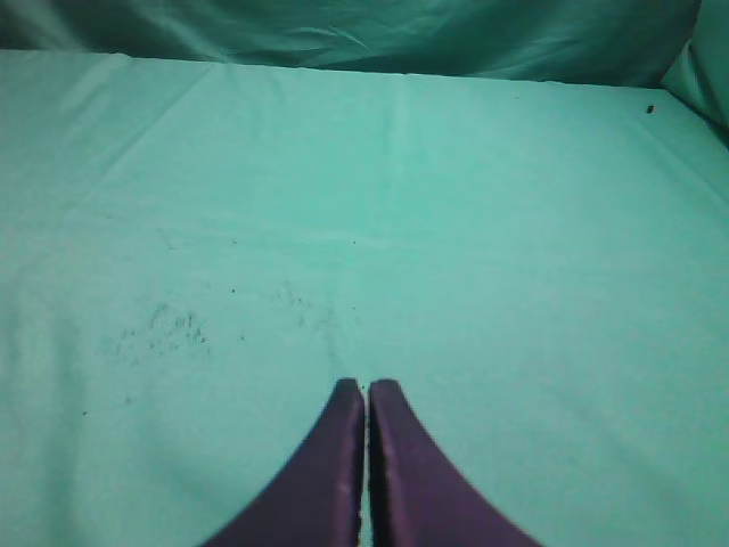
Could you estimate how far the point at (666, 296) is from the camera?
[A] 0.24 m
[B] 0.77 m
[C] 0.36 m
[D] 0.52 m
[C] 0.36 m

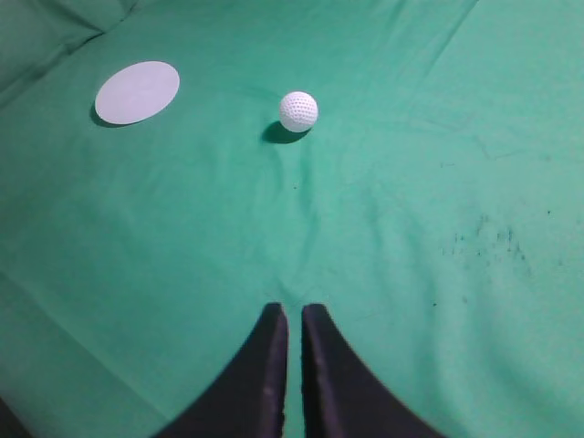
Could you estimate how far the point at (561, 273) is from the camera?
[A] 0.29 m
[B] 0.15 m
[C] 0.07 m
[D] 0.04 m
[A] 0.29 m

